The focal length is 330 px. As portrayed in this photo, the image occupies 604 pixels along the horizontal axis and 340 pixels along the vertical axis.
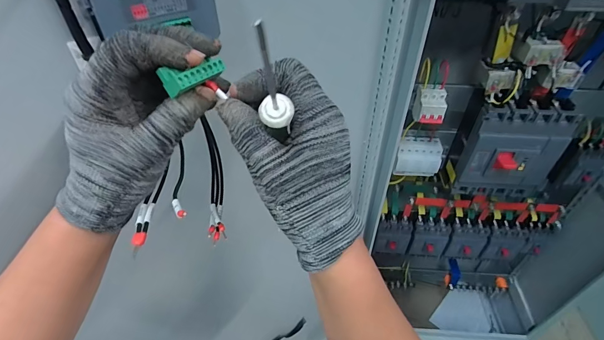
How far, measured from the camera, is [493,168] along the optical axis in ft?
2.519

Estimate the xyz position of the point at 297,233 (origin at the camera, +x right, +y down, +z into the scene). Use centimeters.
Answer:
(-0.3, 4.0, 21.0)

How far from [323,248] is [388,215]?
872 millimetres

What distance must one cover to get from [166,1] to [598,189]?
1.187 m

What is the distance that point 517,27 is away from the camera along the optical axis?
644mm

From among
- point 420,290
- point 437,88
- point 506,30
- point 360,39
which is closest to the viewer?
point 360,39

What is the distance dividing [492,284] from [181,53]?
1.545 metres

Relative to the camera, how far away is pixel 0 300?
0.782 ft

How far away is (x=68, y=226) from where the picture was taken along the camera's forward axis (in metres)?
0.232

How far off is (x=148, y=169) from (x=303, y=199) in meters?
0.107

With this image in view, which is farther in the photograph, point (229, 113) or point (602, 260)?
point (602, 260)

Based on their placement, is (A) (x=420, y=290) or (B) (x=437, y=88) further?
(A) (x=420, y=290)

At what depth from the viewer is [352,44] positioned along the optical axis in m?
0.463

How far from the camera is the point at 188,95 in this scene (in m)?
0.219

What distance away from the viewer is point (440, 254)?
1070 millimetres

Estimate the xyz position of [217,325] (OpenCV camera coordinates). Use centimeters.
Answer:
(-17.6, 32.3, 68.9)

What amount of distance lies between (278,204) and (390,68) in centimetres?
34.8

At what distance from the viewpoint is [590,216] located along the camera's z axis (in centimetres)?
101.5

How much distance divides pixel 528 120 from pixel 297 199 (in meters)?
0.705

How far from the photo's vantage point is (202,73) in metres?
0.215

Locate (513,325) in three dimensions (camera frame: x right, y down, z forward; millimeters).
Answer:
(818, 601, 1287)

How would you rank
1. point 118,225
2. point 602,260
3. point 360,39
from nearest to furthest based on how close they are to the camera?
point 118,225, point 360,39, point 602,260

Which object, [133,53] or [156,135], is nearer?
[133,53]
